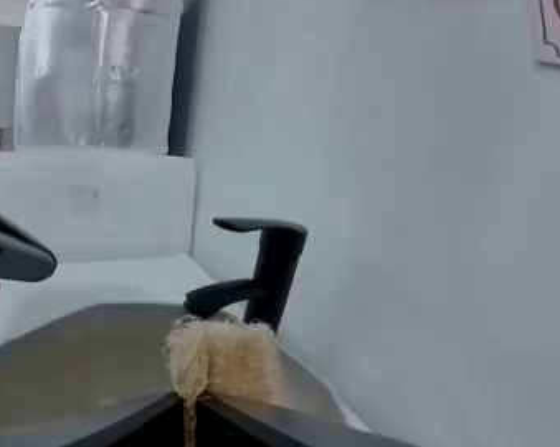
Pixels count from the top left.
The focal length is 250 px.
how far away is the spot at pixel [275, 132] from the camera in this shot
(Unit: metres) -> 0.395 m
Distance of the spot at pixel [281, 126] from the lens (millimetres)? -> 385 mm
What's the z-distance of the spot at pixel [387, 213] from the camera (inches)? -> 10.5 in
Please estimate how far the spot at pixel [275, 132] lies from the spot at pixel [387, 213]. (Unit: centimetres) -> 21.4 cm
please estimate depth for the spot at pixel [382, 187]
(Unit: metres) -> 0.273 m
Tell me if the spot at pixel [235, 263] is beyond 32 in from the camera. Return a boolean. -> false
